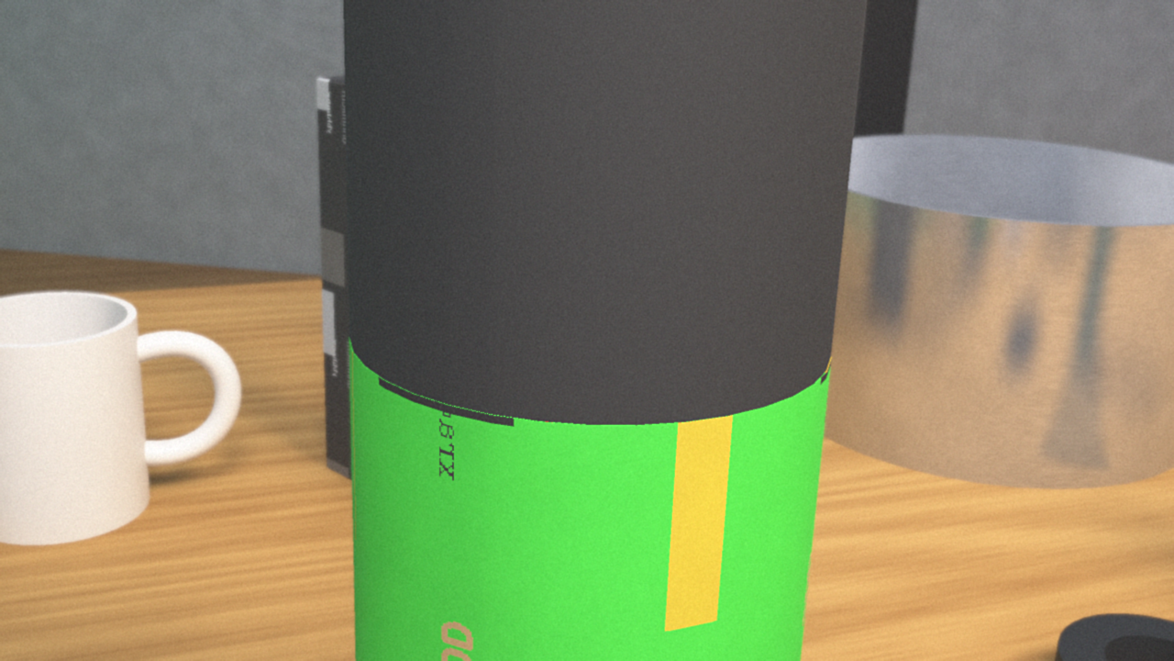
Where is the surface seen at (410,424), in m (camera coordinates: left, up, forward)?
(0.029, -0.015, 0.216)

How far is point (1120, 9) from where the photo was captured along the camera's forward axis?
9.648 ft

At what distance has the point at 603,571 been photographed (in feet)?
0.697

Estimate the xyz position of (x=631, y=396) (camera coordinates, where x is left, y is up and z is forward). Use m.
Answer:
(-0.007, -0.010, 0.203)

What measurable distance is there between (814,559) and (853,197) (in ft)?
0.527

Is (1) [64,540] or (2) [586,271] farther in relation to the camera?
(1) [64,540]

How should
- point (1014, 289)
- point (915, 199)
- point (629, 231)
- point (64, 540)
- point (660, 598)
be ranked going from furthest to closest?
point (915, 199), point (1014, 289), point (64, 540), point (660, 598), point (629, 231)

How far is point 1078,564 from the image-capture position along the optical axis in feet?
1.635

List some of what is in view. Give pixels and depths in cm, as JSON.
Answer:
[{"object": "mug", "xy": [88, 414], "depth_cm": 47.6}]

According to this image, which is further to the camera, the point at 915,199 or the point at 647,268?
the point at 915,199

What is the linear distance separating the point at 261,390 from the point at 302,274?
286.9 cm

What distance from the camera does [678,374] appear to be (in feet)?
0.669

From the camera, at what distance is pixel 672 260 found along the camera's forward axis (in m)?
0.198

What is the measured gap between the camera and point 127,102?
3374mm

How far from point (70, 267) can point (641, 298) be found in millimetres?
3485

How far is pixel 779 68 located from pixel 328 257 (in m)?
0.350

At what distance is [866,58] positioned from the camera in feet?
4.512

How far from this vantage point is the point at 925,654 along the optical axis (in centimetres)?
43.5
